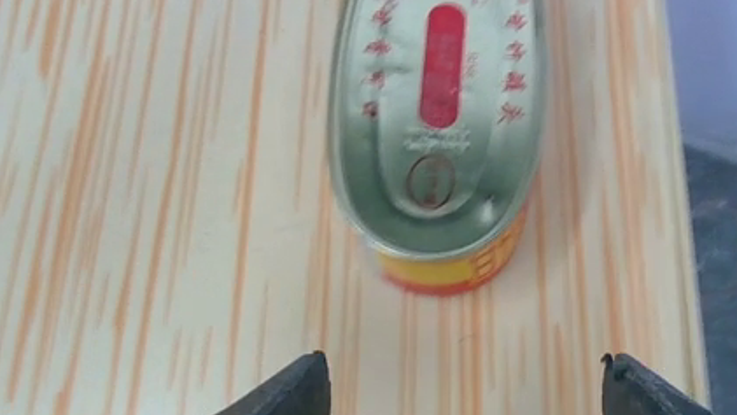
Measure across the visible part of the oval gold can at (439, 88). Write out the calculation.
Actual span ~ 7.0 cm
Endpoints: (332, 84), (543, 93)
Apparent span = sqrt((543 - 332)**2 + (93 - 84)**2) = 211 px
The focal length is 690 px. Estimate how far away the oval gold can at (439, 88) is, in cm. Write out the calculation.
Depth = focal length * actual span / apparent span = 690 * 7.0 / 211 = 22.9 cm
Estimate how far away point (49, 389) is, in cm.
23.7
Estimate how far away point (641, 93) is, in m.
0.269
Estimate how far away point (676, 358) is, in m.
0.237
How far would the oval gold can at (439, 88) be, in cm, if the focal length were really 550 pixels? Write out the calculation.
Depth = focal length * actual span / apparent span = 550 * 7.0 / 211 = 18.2 cm
